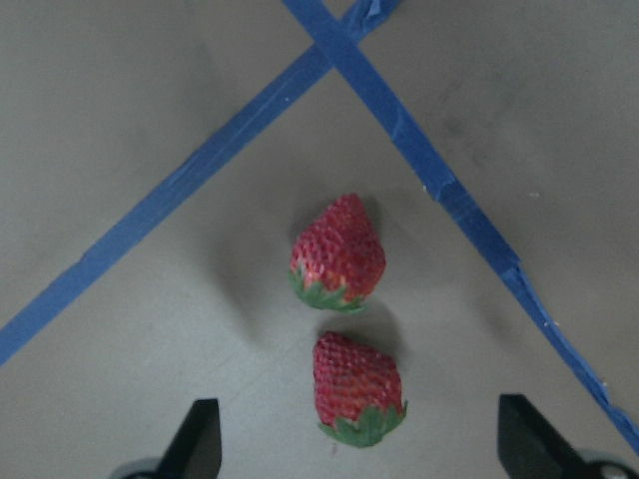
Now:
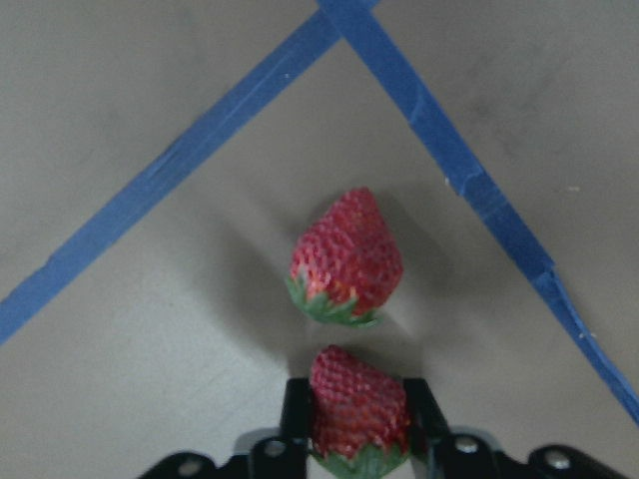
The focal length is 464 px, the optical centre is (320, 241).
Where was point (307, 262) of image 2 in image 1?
[304, 256]
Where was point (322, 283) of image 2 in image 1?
[317, 274]
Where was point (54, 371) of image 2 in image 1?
[84, 354]
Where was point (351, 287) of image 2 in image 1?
[342, 277]
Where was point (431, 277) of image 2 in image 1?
[413, 272]
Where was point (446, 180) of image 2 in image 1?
[424, 187]
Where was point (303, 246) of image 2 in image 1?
[301, 243]
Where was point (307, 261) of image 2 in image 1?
[304, 255]
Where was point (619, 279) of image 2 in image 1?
[577, 273]
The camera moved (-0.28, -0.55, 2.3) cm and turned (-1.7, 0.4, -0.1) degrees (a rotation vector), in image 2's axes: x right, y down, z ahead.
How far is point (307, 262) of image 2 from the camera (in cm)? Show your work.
In image 1: (304, 256)
Lens distortion: small
With the camera's turn undone = (304, 256) rotated by (1.7, -0.4, 0.1) degrees = (301, 242)
Disparity in y = 242 − 262 = -20 px
Pixels from centre = 242 − 241 = 1 px
Depth = (focal length × move down − pixels from centre × move ahead) / disparity = (464 × (-0.55) − 1 × 2.3) / (-20) = (-255.2 − 2.3) / (-20) = -257.5 / (-20) = 12.9 cm
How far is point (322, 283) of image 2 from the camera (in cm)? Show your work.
In image 1: (317, 274)
Lens distortion: small
With the camera's turn undone = (317, 274) rotated by (1.7, -0.4, 0.1) degrees = (314, 260)
Disparity in y = 260 − 283 = -23 px
Pixels from centre = 260 − 241 = 19 px
Depth = (focal length × move down − pixels from centre × move ahead) / disparity = (464 × (-0.55) − 19 × 2.3) / (-23) = (-255.2 − 43.7) / (-23) = -298.9 / (-23) = 13.0 cm
